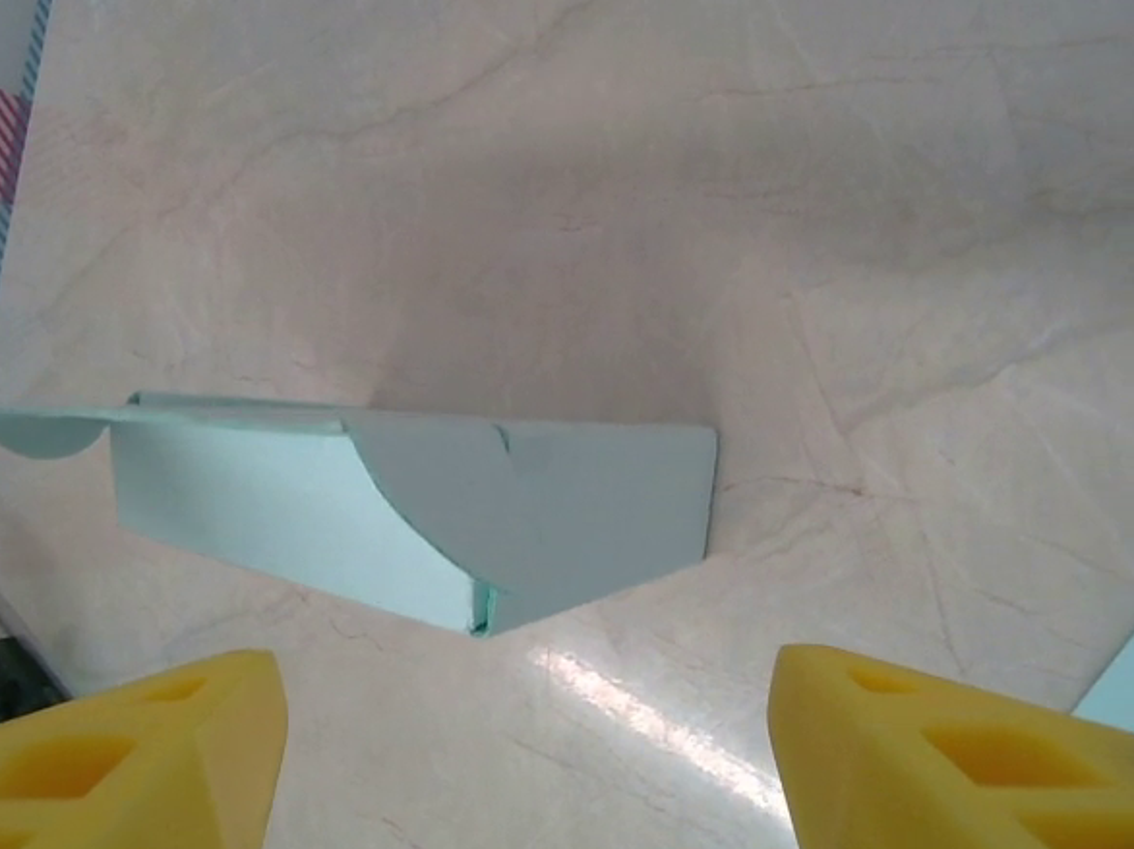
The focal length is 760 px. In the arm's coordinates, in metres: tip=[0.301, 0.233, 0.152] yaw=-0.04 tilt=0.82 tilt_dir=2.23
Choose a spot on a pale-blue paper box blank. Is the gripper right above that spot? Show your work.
Pale-blue paper box blank: pixel (475, 525)
Where the gripper would land: (819, 583)
Error right in the picture ≈ -0.032 m
Error up in the picture ≈ 0.020 m
Picture right, in the arm's axes = (cos(yaw), sin(yaw)) = (cos(-0.04), sin(-0.04)) = (0.999, -0.040)
Picture up, in the arm's axes = (-sin(yaw), cos(yaw)) = (0.040, 0.999)
Move = error right × picture right + error up × picture up = -0.032 × (0.999, -0.040) + 0.020 × (0.040, 0.999) = (-0.031, 0.021) m
Target = tip + move = (0.301, 0.233) + (-0.031, 0.021) = (0.270, 0.254) m
Length of the move = √((-0.031)² + 0.021²) = 0.037 m
Lined up (within 0.02 m)? 0.037 ≥ 0.02, so no
